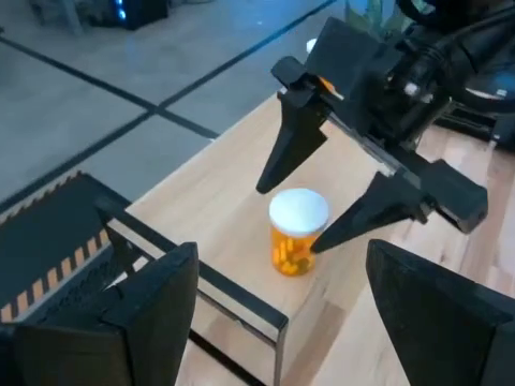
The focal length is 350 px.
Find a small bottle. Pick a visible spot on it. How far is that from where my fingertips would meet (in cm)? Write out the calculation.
Where the fingertips would meet: at (282, 257), depth: about 11.0 cm
Small bottle: at (297, 208), depth: about 26.5 cm
Forward = object depth - fingertip depth = 26.5 - 11.0 = 15.5 cm
Right of the fingertips: about 2.6 cm
Down from the fingertips: about -1.0 cm
Total distance = sqrt(forward^2 + right^2 + down^2) = sqrt(15.5^2 + 2.6^2 + (-1.0)^2) = 15.7 cm
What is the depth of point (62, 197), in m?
1.70
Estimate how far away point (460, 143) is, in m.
0.66
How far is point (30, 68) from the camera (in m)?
2.65
